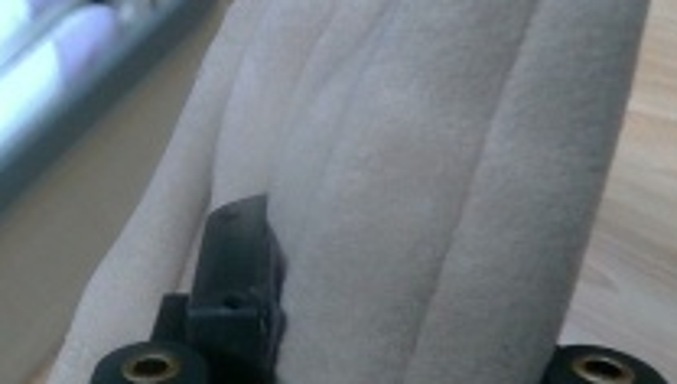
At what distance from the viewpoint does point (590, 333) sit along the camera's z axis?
224 mm

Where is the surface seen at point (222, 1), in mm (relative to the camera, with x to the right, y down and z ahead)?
(-39, -63, 234)

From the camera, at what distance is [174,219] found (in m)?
0.131

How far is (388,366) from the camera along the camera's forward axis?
7.5 cm

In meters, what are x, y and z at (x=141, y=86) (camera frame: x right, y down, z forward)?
(-0.062, -0.033, 0.219)

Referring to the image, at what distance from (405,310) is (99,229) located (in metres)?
0.185

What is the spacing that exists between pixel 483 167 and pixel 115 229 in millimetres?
195

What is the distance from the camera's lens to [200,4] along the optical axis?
22.3cm

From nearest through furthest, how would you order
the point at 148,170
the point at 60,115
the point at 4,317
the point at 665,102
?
the point at 60,115 → the point at 4,317 → the point at 148,170 → the point at 665,102

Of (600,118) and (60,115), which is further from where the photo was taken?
(60,115)

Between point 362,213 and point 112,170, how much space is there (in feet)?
0.556

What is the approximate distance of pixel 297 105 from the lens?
106 mm

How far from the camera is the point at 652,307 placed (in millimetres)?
226

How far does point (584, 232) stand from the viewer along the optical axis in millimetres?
76

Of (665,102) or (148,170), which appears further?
(665,102)

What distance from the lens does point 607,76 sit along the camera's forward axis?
0.247 feet

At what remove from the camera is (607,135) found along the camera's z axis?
2.98 inches

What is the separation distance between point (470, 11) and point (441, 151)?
0.049ft

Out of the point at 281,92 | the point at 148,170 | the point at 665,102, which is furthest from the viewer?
the point at 665,102

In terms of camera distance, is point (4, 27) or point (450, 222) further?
point (4, 27)

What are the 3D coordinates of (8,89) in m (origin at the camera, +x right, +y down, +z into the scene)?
(-0.116, -0.036, 0.240)

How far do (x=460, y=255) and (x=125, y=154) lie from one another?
0.176 m
